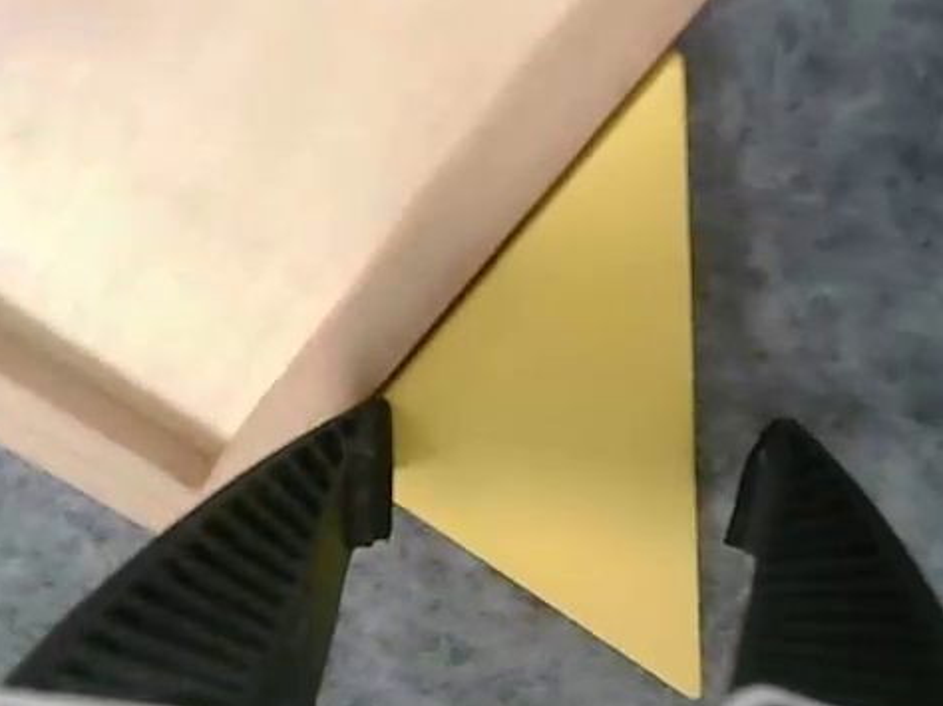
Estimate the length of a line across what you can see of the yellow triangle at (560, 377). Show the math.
Real size ≈ 4.0 cm
Endpoints: (392, 382), (692, 374)
Apparent size = sqrt((692 - 392)^2 + (382 - 374)^2) = 300 px
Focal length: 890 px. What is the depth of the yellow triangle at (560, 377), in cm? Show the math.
Distance = focal length * real size / apparent size = 890 * 4.0 / 300 = 11.9 cm
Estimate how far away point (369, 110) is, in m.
0.111
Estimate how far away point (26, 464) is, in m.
0.130
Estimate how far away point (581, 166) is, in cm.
10.8
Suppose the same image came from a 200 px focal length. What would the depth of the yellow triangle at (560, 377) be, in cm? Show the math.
Distance = focal length * real size / apparent size = 200 * 4.0 / 300 = 2.7 cm
